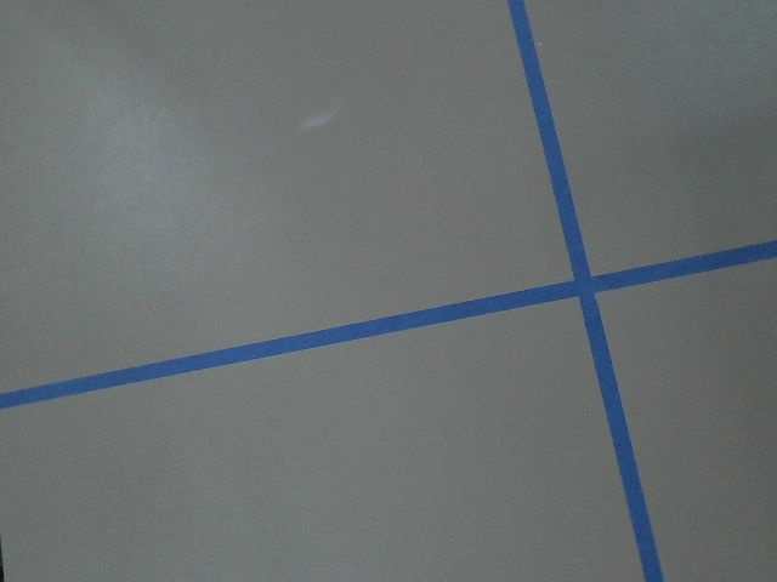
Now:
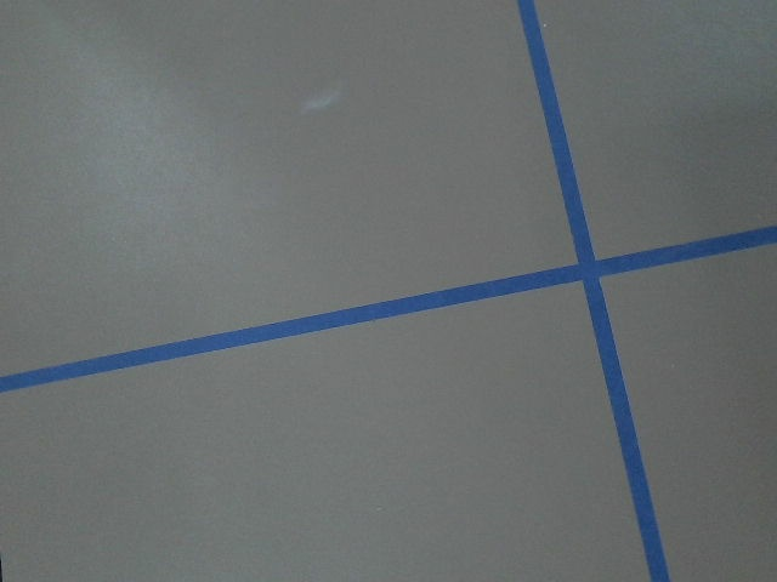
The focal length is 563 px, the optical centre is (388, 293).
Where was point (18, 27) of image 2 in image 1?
[19, 46]
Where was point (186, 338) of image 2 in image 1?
[186, 355]
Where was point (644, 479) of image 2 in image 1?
[640, 494]
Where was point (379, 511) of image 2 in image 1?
[378, 526]
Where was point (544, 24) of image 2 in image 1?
[539, 43]
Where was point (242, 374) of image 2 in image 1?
[242, 390]
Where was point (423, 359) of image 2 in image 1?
[421, 375]
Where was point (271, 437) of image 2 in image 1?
[271, 453]
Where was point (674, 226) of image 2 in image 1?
[669, 242]
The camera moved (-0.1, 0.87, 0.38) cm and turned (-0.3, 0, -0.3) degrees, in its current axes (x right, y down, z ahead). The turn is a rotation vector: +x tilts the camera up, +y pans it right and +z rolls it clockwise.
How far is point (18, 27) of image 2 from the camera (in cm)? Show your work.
In image 1: (19, 46)
Lens distortion: small
Without the rotation = (19, 46) rotated by (0.3, 0, 0.3) degrees = (19, 41)
Parallax in y = 41 - 27 = 14 px
Pixels from centre = 41 - 293 = -252 px
Depth = (focal length * move down - pixels from centre * move ahead) / parallax = (563 * 0.87 - (-252) * 0.38) / 14 = (489.81 - (-95.76)) / 14 = 585.57 / 14 = 41.8 cm
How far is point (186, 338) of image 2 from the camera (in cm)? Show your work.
In image 1: (186, 355)
Lens distortion: small
Without the rotation = (186, 355) rotated by (0.3, 0, 0.3) degrees = (186, 351)
Parallax in y = 351 - 338 = 13 px
Pixels from centre = 351 - 293 = 58 px
Depth = (focal length * move down - pixels from centre * move ahead) / parallax = (563 * 0.87 - 58 * 0.38) / 13 = (489.81 - 22.04) / 13 = 467.77 / 13 = 36.0 cm
